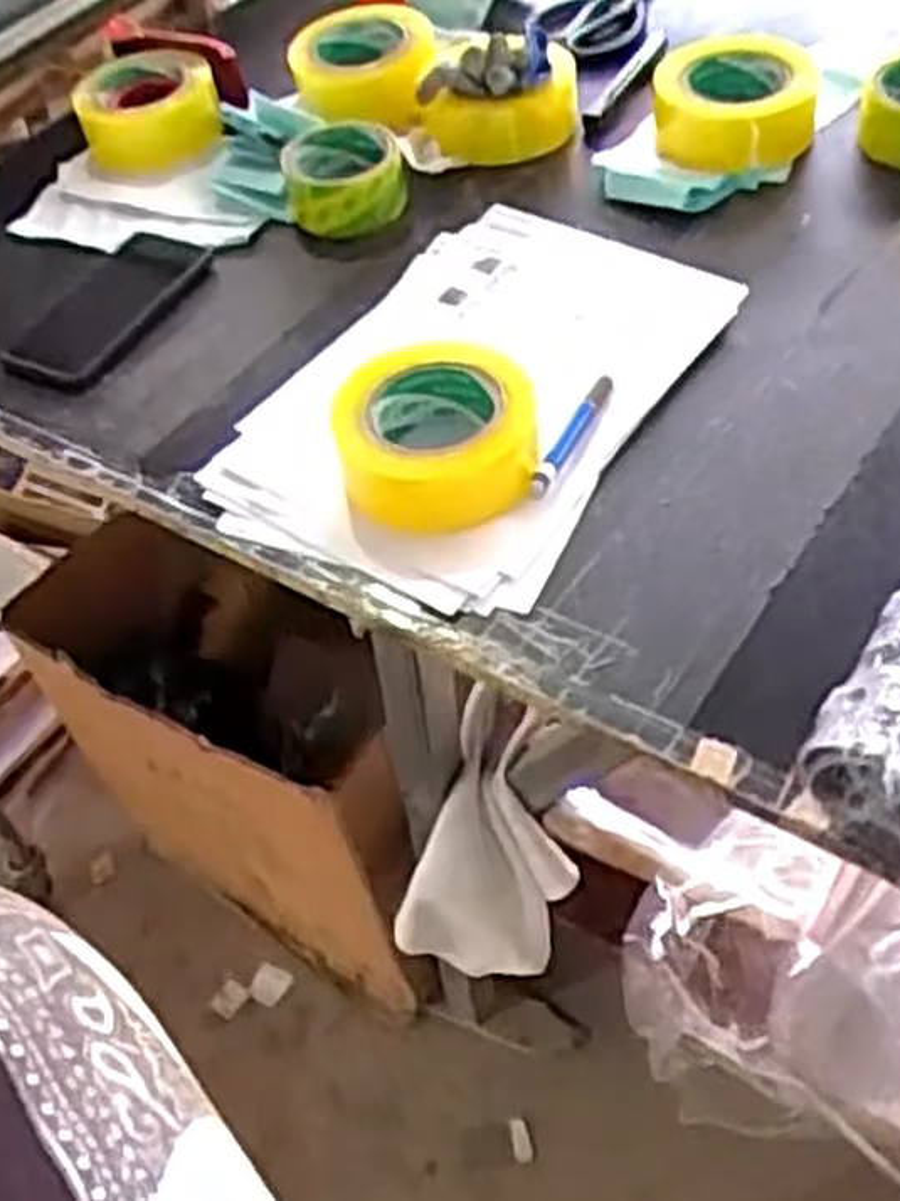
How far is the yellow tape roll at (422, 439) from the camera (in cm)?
78.7
